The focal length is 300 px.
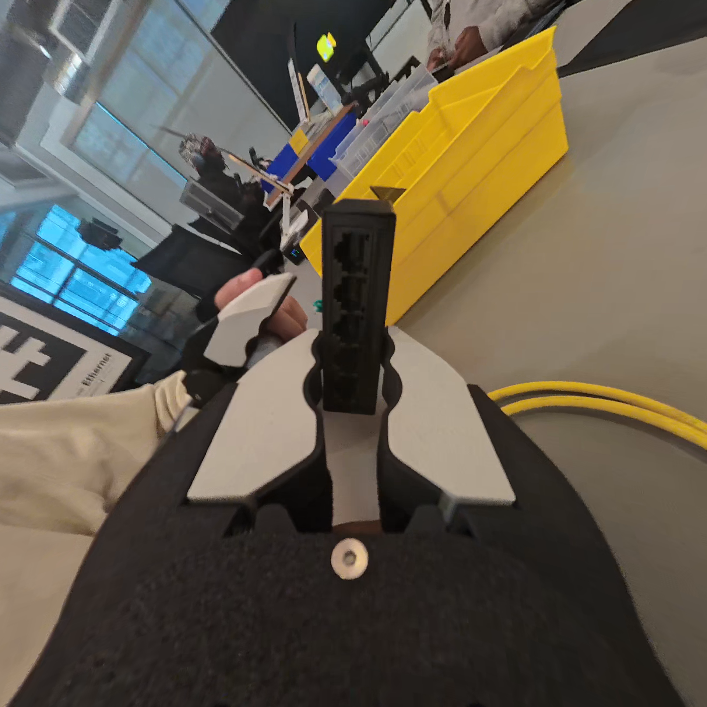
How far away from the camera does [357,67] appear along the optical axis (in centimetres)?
293.7

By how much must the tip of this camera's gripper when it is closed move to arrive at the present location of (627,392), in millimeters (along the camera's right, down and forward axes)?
(147, 31, 15)

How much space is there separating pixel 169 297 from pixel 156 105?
2443mm

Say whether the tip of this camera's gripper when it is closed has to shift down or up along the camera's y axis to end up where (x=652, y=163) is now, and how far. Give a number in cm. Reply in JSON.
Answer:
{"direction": "up", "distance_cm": 13.8}

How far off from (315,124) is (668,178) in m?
2.30

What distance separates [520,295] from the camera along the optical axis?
0.816 ft

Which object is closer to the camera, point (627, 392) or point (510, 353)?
point (627, 392)

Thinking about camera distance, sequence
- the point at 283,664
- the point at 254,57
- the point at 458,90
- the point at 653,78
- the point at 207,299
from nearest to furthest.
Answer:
the point at 283,664
the point at 653,78
the point at 458,90
the point at 207,299
the point at 254,57

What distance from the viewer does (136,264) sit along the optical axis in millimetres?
1094

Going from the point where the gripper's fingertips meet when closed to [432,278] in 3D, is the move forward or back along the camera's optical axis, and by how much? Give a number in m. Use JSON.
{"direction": "forward", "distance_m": 0.191}

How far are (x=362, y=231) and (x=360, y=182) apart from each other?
0.41m

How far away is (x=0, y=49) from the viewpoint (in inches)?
103.66

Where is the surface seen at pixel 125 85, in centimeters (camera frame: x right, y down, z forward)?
(-283.8, -333.7, 369.0)

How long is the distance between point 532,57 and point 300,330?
1.045ft

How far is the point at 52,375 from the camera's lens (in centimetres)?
53.0

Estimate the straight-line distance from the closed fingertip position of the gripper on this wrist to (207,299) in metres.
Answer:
1.10

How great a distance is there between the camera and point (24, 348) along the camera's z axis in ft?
1.69

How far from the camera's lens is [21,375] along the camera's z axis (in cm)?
50.4

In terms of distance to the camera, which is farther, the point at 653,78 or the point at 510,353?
the point at 653,78

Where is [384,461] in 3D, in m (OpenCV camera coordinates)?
(0.008, 0.027, 0.073)

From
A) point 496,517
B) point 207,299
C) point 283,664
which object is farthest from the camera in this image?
point 207,299

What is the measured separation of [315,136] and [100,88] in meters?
3.91

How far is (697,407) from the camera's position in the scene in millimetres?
142

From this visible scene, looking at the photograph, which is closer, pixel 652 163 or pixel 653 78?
pixel 652 163

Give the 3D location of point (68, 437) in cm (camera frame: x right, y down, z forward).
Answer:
(-34.5, 10.2, 35.9)

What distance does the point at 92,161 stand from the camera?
4.01 metres

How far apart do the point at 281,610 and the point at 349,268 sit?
9.1cm
